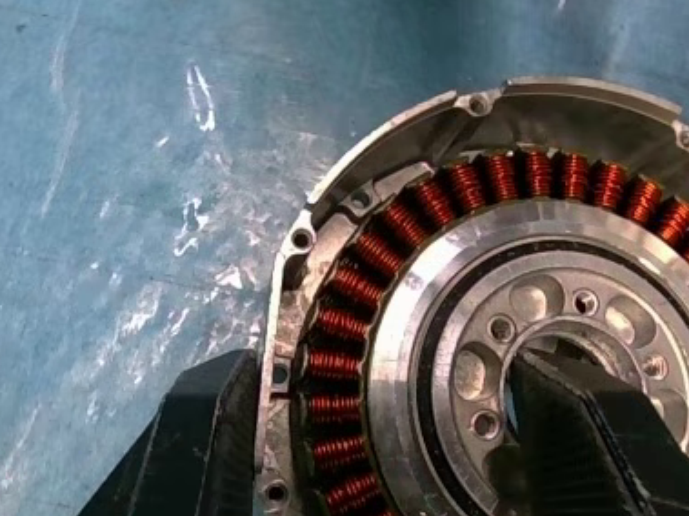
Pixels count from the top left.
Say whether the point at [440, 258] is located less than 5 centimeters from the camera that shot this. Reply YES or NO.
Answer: NO
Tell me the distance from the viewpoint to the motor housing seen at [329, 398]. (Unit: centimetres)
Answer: 10.3
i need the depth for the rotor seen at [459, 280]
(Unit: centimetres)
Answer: 10.7
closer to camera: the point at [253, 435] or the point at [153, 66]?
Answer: point at [253, 435]
